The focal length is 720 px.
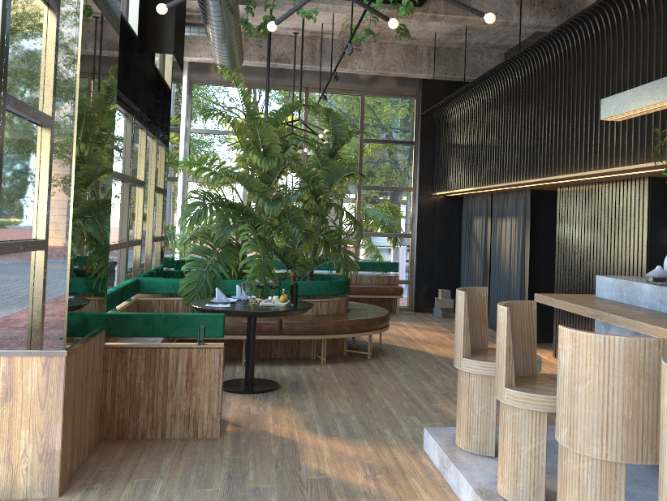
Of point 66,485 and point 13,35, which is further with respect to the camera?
point 66,485

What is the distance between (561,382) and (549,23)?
21.4 feet

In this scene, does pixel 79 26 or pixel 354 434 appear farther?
pixel 354 434

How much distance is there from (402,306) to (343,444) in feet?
25.2

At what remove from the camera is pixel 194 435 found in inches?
202

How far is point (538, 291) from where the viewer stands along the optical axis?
30.9 ft

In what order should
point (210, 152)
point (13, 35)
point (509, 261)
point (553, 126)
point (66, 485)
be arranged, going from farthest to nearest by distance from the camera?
point (210, 152)
point (509, 261)
point (553, 126)
point (66, 485)
point (13, 35)

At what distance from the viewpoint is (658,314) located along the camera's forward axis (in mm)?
4024

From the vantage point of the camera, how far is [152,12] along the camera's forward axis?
787 cm

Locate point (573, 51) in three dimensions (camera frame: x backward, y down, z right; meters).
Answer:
(-6.79, -1.95, 2.35)

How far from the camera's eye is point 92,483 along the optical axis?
4.28m

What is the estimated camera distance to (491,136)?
9.32 meters

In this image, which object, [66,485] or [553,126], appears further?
[553,126]

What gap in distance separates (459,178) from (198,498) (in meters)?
7.68

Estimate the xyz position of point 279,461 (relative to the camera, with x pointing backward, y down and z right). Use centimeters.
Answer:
(-467, 132, -33)

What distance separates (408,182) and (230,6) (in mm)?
6148

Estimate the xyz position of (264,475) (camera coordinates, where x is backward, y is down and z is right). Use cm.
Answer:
(-443, 133, -40)

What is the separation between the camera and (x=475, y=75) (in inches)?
460

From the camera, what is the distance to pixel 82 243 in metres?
4.27

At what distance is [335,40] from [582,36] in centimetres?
554

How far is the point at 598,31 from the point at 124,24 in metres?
4.34

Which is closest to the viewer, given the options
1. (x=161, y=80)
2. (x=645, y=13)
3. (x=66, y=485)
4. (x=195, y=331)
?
(x=66, y=485)

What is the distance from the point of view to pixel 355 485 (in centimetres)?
427
